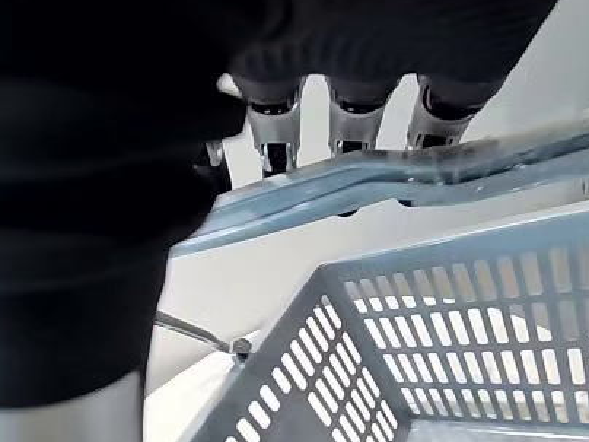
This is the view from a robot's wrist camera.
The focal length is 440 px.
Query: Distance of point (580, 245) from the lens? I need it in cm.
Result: 26.5 cm
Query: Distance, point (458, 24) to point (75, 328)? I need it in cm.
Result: 7.4 cm
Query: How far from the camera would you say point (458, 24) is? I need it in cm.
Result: 7.2 cm
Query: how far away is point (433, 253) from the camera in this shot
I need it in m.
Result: 0.318 m
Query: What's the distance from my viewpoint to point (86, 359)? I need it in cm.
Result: 6.6 cm
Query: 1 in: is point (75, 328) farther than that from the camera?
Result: yes
